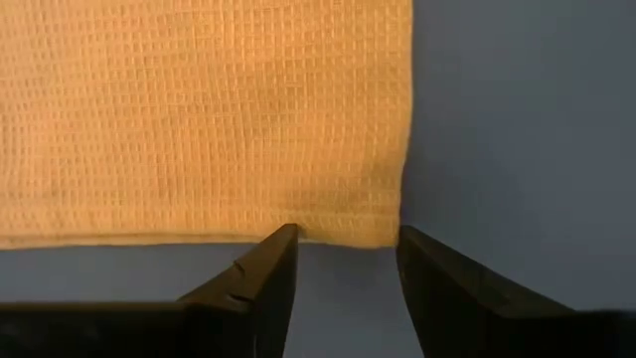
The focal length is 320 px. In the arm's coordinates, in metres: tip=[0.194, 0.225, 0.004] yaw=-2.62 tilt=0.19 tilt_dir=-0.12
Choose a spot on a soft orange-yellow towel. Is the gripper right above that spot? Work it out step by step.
Soft orange-yellow towel: pixel (206, 114)
Going straight down, the gripper lands at: (351, 223)
Offset right in the image: about -0.055 m
Offset up in the image: about 0.039 m
Image right, in the arm's axes = (cos(yaw), sin(yaw)) = (cos(-2.62), sin(-2.62)) = (-0.867, -0.498)
Image up, in the arm's axes = (-sin(yaw), cos(yaw)) = (0.498, -0.867)
Move = offset right * image right + offset up * image up = -0.055 * (-0.867, -0.498) + 0.039 * (0.498, -0.867) = (0.067, -0.006) m
New position = tip + move = (0.194, 0.225) + (0.067, -0.006) = (0.261, 0.219) m
Distance to move = sqrt(0.067^2 + (-0.006)^2) = 0.067 m
Lined up (within 0.02 m)? 0.067 >= 0.02, so no
